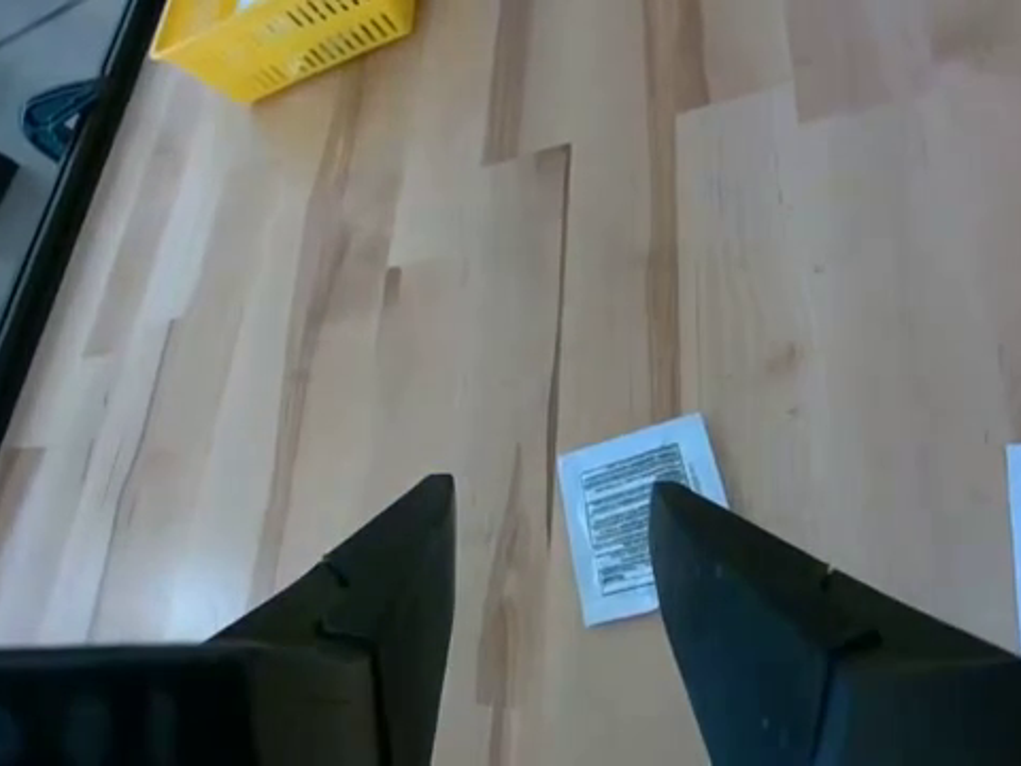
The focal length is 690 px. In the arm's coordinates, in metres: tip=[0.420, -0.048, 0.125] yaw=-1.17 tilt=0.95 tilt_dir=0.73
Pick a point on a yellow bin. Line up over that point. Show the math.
Yellow bin: pixel (258, 45)
Going straight down, the gripper lands at: (690, 635)
Error right in the picture ≈ -0.175 m
Error up in the picture ≈ 0.311 m
Picture right, in the arm's axes = (cos(yaw), sin(yaw)) = (cos(-1.17), sin(-1.17)) = (0.390, -0.921)
Picture up, in the arm's axes = (-sin(yaw), cos(yaw)) = (0.921, 0.390)
Move = error right * picture right + error up * picture up = -0.175 * (0.390, -0.921) + 0.311 * (0.921, 0.390) = (0.218, 0.282) m
Target = tip + move = (0.420, -0.048) + (0.218, 0.282) = (0.638, 0.234) m
Distance to move = sqrt(0.218^2 + 0.282^2) = 0.356 m
Lined up already (within 0.02 m)? 0.356 >= 0.02, so no
